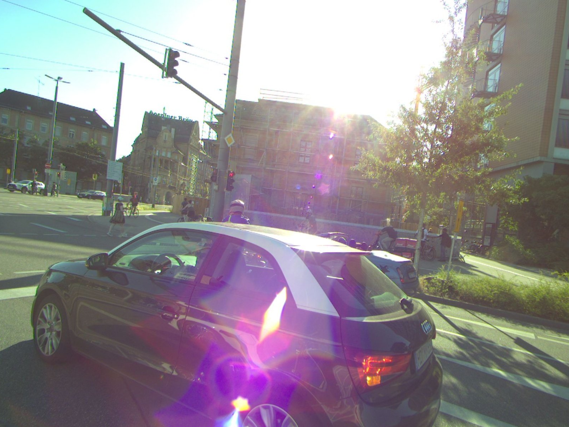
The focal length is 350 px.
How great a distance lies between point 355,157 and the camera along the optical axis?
38572 millimetres

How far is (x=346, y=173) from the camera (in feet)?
125

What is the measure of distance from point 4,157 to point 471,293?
83.9 m

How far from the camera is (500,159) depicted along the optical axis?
9.97m

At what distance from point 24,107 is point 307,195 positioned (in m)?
70.4

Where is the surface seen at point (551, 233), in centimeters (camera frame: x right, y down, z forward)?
(1911, 139, 2414)

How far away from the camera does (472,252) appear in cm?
3024

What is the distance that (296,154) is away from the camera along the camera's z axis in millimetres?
38170

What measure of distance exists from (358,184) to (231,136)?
25.9 meters

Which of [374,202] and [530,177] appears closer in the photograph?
[530,177]

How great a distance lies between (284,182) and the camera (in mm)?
38236

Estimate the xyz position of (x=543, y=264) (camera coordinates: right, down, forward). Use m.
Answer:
(16.65, 3.12, 21.63)

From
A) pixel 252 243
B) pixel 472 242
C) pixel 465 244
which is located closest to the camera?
pixel 252 243

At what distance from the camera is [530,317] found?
770 cm

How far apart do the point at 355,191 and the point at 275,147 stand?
10349 mm

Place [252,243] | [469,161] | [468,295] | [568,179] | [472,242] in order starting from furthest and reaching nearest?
[472,242] > [568,179] > [469,161] > [468,295] > [252,243]

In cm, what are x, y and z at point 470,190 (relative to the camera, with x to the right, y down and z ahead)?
(481, -57, 886)

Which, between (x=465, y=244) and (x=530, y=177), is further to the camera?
(x=465, y=244)

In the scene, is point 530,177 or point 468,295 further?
point 530,177

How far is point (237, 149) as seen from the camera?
3924 centimetres

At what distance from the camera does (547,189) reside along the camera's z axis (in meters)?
23.7

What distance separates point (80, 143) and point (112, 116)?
6130 centimetres

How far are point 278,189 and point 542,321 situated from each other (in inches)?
1204
